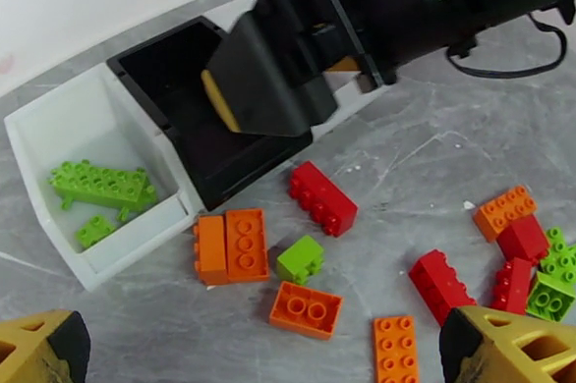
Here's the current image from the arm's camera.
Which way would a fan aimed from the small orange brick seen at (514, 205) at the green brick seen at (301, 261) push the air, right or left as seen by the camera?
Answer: left
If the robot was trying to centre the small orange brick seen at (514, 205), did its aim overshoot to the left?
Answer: yes
